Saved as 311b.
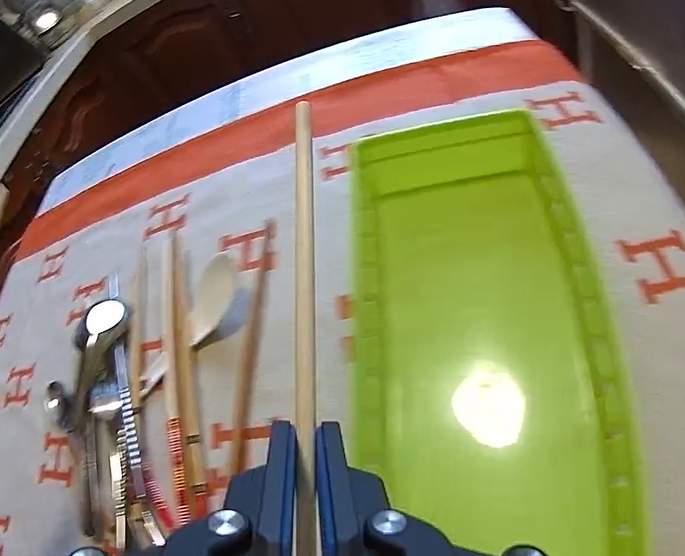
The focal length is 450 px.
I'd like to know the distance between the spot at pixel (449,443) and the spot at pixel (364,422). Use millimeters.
51
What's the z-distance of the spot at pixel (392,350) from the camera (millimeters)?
236
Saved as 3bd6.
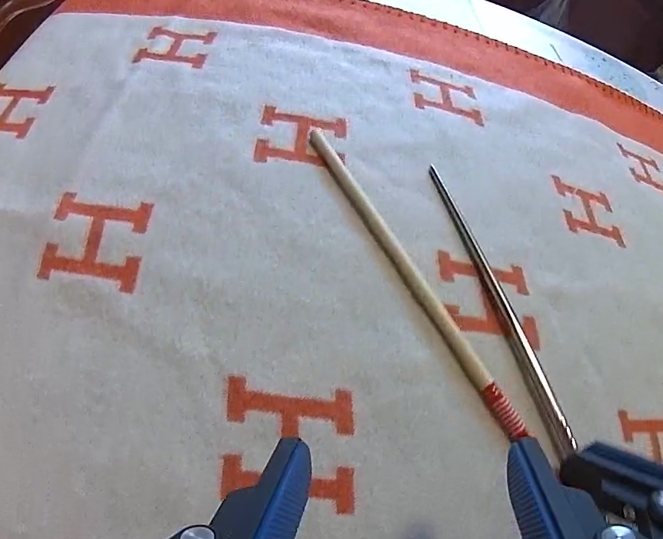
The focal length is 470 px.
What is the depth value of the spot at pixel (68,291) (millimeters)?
168
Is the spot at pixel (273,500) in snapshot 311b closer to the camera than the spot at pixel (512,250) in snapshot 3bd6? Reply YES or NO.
YES
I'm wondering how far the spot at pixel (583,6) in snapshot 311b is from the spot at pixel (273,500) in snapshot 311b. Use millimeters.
1069
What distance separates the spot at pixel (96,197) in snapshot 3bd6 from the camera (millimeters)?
193
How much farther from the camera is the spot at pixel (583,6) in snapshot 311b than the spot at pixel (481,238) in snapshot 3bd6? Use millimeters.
512
